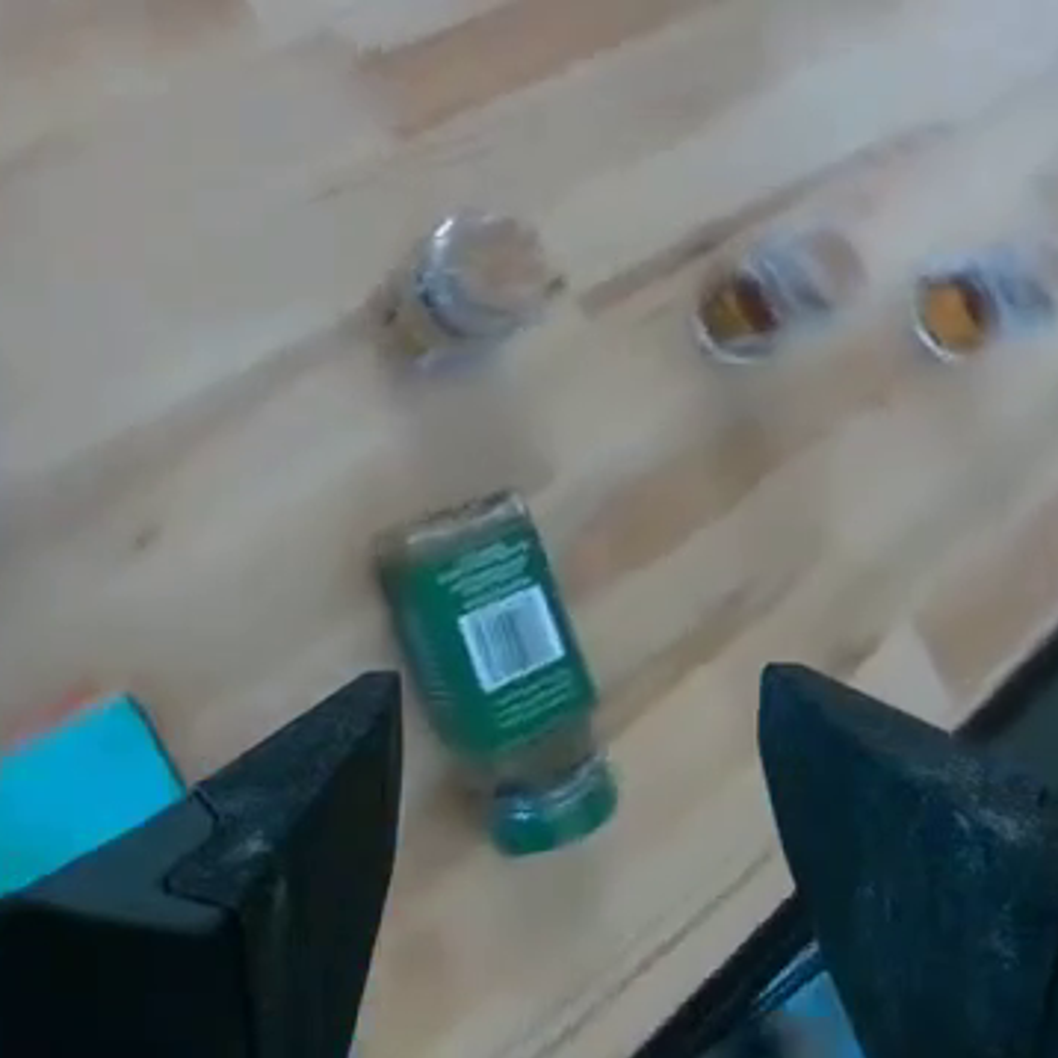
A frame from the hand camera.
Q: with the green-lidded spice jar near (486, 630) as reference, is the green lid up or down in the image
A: down
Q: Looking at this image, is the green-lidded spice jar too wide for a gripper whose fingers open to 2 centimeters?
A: yes
